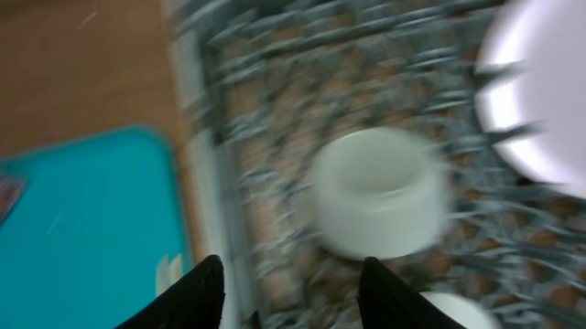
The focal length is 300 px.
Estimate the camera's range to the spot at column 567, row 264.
Looks like 27.5 centimetres.

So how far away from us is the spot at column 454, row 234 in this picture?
The depth is 29.3 centimetres.

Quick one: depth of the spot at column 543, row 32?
Looks like 27.4 centimetres.

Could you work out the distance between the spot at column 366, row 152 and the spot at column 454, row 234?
I'd say 14.1 centimetres.

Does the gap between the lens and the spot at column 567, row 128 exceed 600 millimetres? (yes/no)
no

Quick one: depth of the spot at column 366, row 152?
It's about 23.7 centimetres away.

